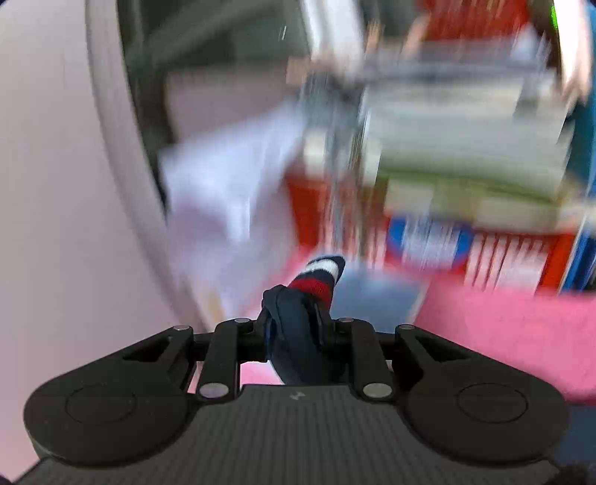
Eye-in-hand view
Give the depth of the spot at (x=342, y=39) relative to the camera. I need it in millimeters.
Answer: Its depth is about 403mm.
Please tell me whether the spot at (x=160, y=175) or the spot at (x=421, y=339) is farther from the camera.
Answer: The spot at (x=160, y=175) is further away.
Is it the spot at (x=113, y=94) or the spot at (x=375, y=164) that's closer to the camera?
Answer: It's the spot at (x=113, y=94).
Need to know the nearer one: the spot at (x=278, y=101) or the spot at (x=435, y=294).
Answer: The spot at (x=435, y=294) sits closer.
